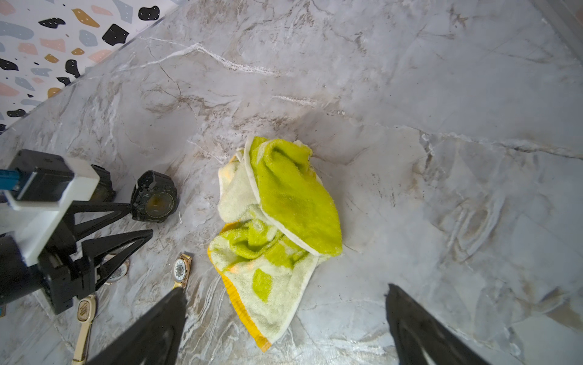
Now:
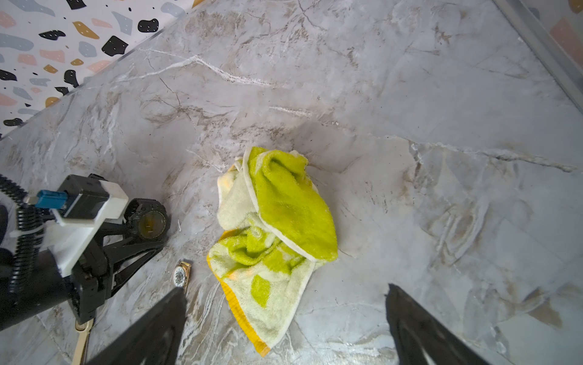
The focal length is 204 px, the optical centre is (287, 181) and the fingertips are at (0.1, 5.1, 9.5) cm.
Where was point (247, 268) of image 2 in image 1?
[248, 262]
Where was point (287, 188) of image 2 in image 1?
[290, 179]
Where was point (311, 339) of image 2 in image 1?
[314, 336]
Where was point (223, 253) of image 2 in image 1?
[223, 246]
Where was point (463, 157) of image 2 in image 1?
[478, 148]
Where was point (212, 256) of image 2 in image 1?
[213, 249]
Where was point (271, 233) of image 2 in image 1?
[272, 226]
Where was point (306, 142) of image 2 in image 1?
[311, 132]
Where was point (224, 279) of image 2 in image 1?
[225, 272]
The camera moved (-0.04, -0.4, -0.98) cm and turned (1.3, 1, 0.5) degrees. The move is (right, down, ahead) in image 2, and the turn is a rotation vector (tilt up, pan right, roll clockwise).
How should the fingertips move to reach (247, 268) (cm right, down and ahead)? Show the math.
Same point in image 1: (248, 262)
Lens distortion: small
Corrected for the turn = (248, 262) rotated by (-1.3, -1, -0.5) degrees = (245, 268)
Parallax in x = 245 − 247 = -2 px, too small to triangulate
Depth by eye ≈ 24.6 cm
Right of the camera ≈ -4.8 cm
Down from the camera ≈ 9.8 cm
From the fingertips = (right, down, depth) − fingertips = (-4.8, 9.8, 24.6) − (0.1, 5.1, 9.5) = (-4.9, 4.7, 15.1) cm
Between the fingers? no
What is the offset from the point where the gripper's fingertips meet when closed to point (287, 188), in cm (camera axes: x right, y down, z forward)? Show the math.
Same point in image 1: (290, 179)
Lens distortion: small
Corrected for the turn = (290, 179) rotated by (-1.3, -1, -0.5) degrees = (286, 184)
Parallax in y = 184 − 188 = -4 px, too small to triangulate
Depth by eye ≈ 21.0 cm
Right of the camera = (x − centre x) × depth ÷ focal length = (287 − 287) × 21.0 ÷ 204 = 0.0 cm
Down from the camera = (y − centre y) × depth ÷ focal length = (188 − 181) × 21.0 ÷ 204 = 0.7 cm
From the fingertips = (right, down, depth) − fingertips = (0.0, 0.7, 21.0) − (0.1, 5.1, 9.5) = (-0.1, -4.4, 11.5) cm
Between the fingers? no
